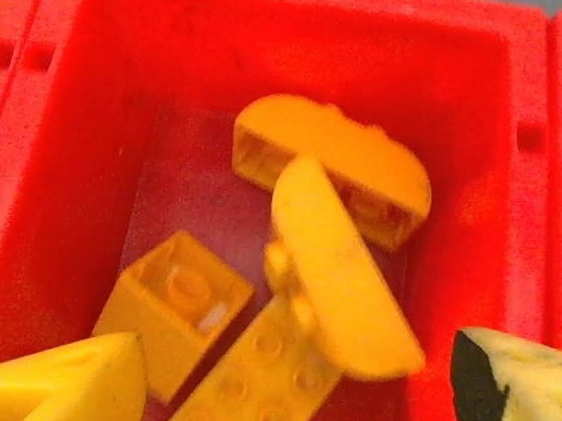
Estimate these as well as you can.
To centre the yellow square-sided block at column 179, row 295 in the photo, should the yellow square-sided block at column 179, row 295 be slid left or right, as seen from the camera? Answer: right
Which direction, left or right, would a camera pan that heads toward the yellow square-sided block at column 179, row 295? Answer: left
